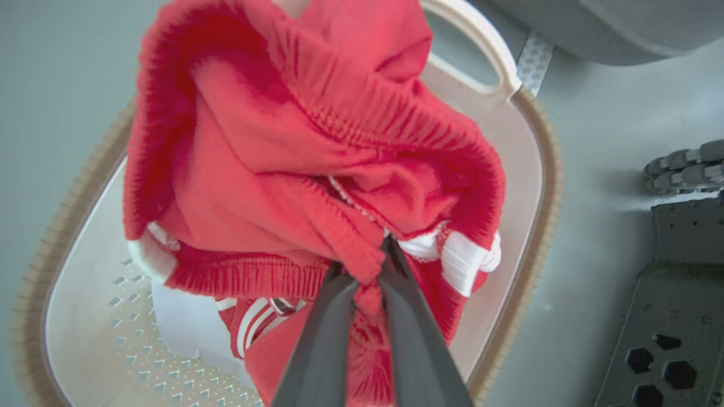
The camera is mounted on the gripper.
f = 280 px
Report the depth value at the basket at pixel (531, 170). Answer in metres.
0.18

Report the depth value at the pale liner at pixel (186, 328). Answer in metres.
0.21

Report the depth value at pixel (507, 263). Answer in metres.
0.17

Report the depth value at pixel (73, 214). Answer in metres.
0.13

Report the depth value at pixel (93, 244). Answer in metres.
0.15

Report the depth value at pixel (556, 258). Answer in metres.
0.33

